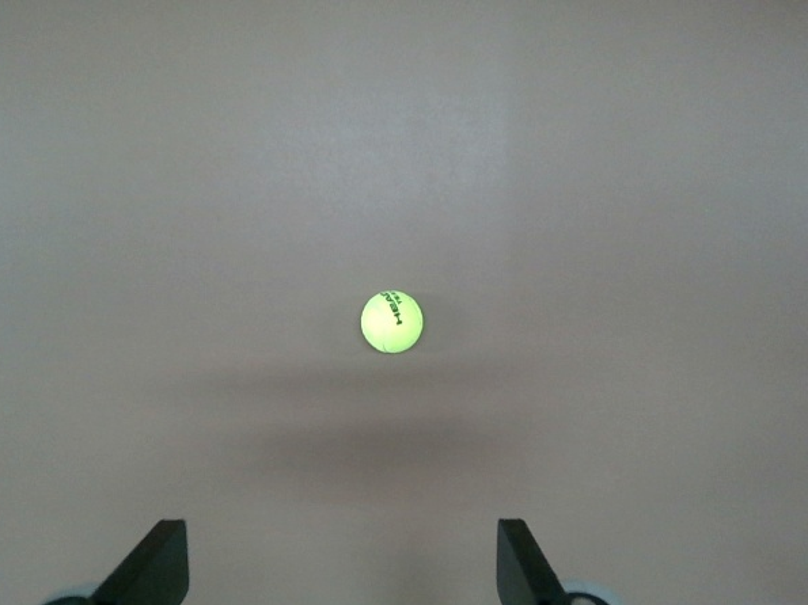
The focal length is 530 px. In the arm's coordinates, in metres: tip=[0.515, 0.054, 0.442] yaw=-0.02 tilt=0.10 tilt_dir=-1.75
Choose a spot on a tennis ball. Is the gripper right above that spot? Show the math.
Tennis ball: pixel (393, 312)
Where the gripper would land: (373, 322)
Gap right in the image ≈ 0.020 m
Gap up in the image ≈ 0.009 m
Image right, in the arm's axes = (cos(yaw), sin(yaw)) = (cos(-0.02), sin(-0.02)) = (1.000, -0.020)
Image up, in the arm's axes = (-sin(yaw), cos(yaw)) = (0.020, 1.000)
Move = gap right · image right + gap up · image up = 0.020 · (1.000, -0.020) + 0.009 · (0.020, 1.000) = (0.020, 0.009) m
New position = tip + move = (0.515, 0.054) + (0.020, 0.009) = (0.535, 0.063) m
Length of the move = √(0.020² + 0.009²) = 0.022 m
Lined up (within 0.02 m)? 0.022 ≥ 0.02, so no
